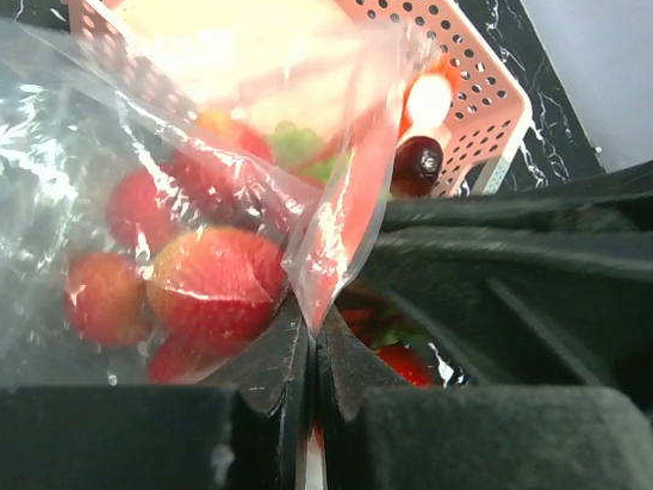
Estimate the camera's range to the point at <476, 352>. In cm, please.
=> 13.2 cm
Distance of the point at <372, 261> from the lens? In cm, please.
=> 12.6 cm
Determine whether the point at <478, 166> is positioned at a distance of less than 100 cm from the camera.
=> yes
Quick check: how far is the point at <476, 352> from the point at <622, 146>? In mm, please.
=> 586 mm
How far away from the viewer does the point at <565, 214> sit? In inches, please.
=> 5.0 in
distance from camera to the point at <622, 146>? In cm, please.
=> 59.0 cm
